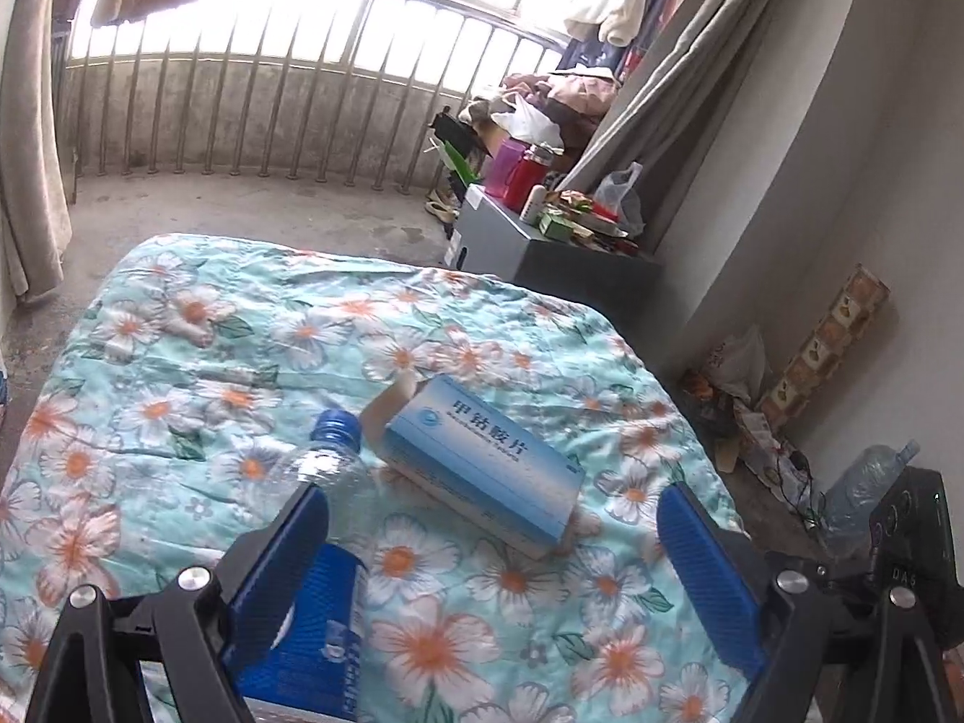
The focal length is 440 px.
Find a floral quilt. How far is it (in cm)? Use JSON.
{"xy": [565, 688], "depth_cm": 19.8}
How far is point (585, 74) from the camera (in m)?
1.369
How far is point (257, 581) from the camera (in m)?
0.070
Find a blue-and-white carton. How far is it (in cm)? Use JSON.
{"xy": [441, 434], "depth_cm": 27.2}
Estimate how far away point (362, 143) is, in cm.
185.1
